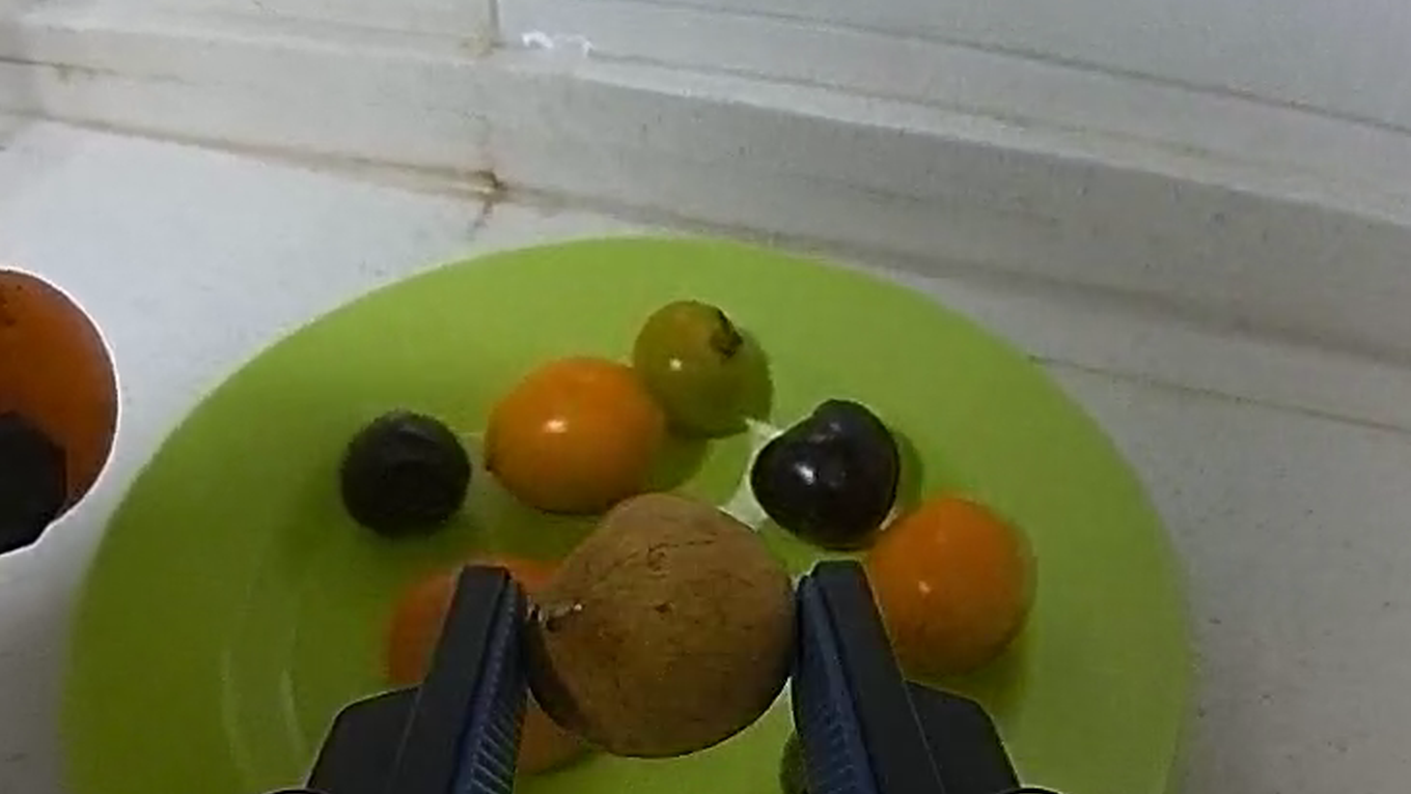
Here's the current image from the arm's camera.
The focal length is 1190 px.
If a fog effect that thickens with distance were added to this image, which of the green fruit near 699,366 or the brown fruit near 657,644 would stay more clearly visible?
the brown fruit
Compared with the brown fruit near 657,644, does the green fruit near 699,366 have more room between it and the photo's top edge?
no
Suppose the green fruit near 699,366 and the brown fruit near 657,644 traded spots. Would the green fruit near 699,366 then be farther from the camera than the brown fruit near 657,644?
no
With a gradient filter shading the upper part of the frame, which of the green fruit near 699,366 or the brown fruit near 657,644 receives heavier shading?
the green fruit
